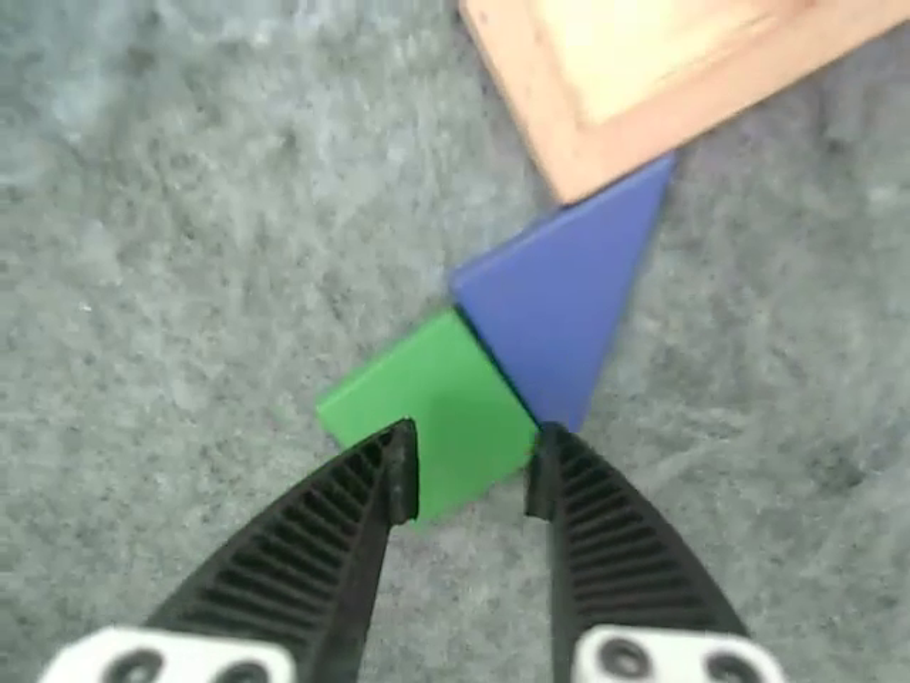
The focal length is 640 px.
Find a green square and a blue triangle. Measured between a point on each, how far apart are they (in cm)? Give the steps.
Green square: at (437, 377), depth ≈ 13.1 cm
Blue triangle: at (542, 299), depth ≈ 12.7 cm
Difference across the image ≈ 2.6 cm
Depth difference = 13.1 − 12.7 = 0.4 cm
Straight-line distance = √(difference across the image² + depth difference²) = √(2.6² + 0.4²) = 2.6 cm
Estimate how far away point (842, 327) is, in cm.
14.2
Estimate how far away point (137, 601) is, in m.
0.153
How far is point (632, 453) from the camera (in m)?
0.148
